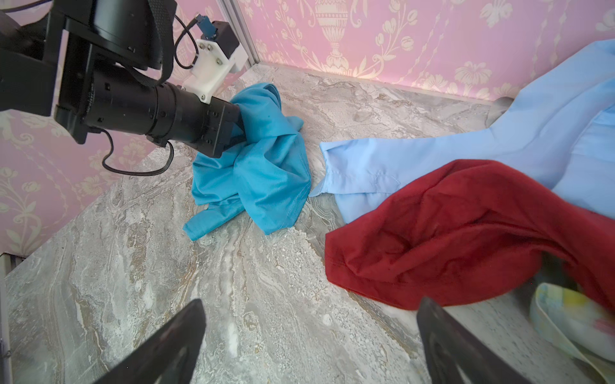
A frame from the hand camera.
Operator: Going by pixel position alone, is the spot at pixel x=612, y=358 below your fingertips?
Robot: Yes.
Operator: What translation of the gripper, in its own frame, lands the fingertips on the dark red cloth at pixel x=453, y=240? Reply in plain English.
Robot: Shift 5.6 inches right, 2.0 inches down and 4.0 inches forward.
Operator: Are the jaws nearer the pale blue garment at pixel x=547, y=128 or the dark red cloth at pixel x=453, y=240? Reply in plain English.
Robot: The dark red cloth is the closer one.
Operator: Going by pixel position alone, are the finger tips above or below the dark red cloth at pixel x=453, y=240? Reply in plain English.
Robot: The finger tips appear below the dark red cloth at pixel x=453, y=240 in the 2D image.
